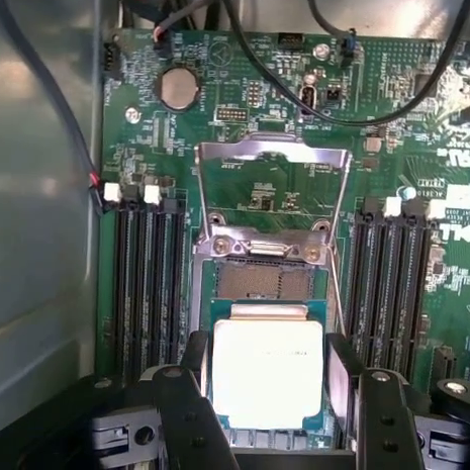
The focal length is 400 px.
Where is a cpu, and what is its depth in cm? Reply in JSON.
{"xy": [268, 363], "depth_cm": 13.8}
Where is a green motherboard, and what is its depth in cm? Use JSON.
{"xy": [247, 95], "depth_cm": 20.5}
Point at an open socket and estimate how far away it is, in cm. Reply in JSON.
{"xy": [262, 279], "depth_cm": 20.8}
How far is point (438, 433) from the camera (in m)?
0.093
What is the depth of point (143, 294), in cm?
21.9
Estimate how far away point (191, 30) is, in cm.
20.4
